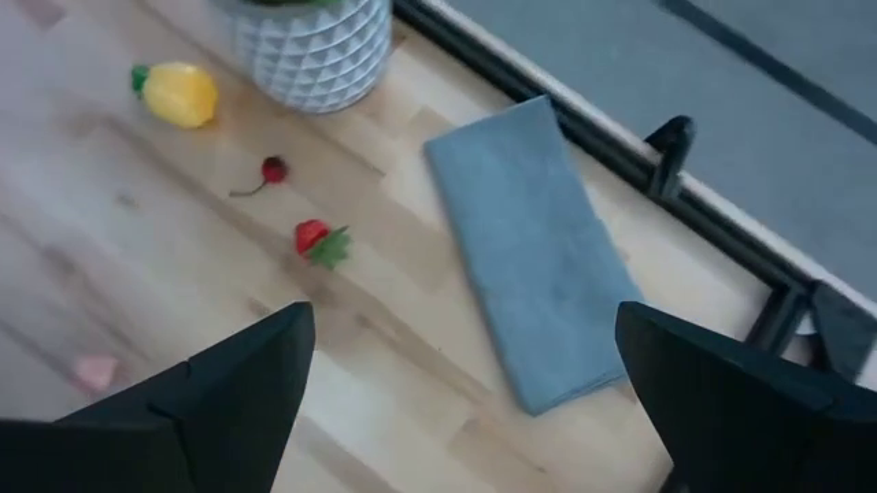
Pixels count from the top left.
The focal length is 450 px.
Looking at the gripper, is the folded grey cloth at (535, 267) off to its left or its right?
Right.
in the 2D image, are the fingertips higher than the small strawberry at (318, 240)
No.
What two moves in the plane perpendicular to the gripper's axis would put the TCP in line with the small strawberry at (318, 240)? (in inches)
4.0 inches left; 2.4 inches down.
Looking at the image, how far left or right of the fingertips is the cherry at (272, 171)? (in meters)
0.146 meters left.
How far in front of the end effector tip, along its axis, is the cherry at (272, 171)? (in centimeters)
26.4 centimeters.
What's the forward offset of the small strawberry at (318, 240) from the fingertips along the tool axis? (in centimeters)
22.5 centimeters.
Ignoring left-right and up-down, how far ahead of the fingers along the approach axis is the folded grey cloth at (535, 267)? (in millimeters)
242 millimeters.
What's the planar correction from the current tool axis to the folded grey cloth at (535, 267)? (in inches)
2.7 inches right; 3.6 inches down.
